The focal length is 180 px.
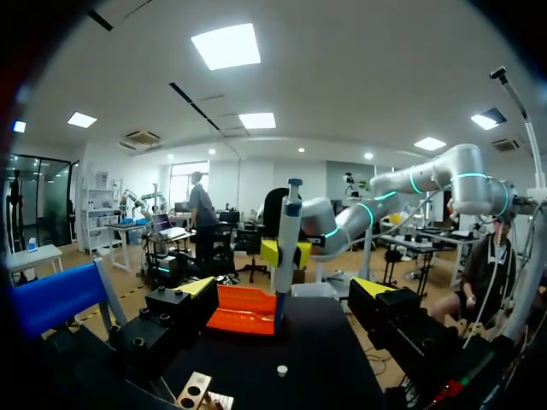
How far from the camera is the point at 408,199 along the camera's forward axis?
5.205 metres

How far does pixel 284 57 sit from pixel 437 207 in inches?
228.98

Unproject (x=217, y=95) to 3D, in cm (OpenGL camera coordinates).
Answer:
(-90.2, 165.2, -201.4)

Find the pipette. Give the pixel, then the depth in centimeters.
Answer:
[286,248], 21.7 centimeters

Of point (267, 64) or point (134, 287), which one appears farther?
point (134, 287)

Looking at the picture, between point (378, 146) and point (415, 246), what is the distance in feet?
9.716

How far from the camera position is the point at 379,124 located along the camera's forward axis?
106.08 inches

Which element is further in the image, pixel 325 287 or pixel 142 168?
pixel 142 168

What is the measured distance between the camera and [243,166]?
5.319 m

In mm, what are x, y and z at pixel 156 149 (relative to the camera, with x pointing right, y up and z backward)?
(-3201, 1655, -3604)

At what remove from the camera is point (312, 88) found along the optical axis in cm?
194.4

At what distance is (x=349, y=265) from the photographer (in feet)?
10.895

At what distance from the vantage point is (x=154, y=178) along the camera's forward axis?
4.828m

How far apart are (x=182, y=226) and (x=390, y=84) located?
5868 mm

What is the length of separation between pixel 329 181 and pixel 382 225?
2102 millimetres

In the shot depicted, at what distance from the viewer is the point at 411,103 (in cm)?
175.6

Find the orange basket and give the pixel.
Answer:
[244, 310]

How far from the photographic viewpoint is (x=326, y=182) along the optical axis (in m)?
5.414
